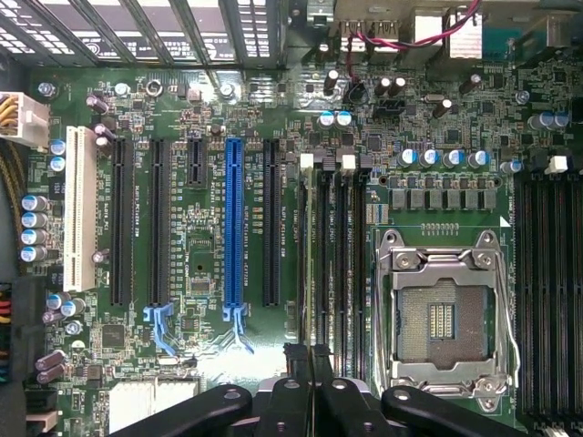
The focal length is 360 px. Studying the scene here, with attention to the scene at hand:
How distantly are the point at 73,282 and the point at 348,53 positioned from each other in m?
0.19

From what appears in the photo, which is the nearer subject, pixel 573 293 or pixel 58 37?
pixel 58 37

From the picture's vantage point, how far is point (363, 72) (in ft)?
0.68

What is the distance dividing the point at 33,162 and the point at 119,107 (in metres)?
0.06

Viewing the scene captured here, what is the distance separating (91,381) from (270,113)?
181 mm

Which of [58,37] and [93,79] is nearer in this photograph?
[58,37]

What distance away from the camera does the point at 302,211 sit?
0.667 feet

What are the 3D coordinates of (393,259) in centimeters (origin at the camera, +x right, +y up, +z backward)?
(5.7, -2.1, -20.0)

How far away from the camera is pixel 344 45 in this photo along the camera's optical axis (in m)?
0.19

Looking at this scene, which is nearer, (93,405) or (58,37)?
(58,37)

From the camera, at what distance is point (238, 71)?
0.674 ft

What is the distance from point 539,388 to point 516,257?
76 millimetres

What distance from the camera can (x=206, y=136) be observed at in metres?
0.20

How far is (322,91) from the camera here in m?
0.21

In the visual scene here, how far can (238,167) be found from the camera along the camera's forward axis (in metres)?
0.20

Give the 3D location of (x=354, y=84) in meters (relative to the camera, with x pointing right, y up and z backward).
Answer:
(0.035, 0.075, -0.193)

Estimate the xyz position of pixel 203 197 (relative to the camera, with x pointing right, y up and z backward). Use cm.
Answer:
(-4.9, 1.4, -20.3)

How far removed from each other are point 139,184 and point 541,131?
0.775 ft

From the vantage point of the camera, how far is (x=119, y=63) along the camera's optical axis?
0.20 meters

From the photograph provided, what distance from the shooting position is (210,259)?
0.661 ft

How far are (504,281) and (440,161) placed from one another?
0.08m
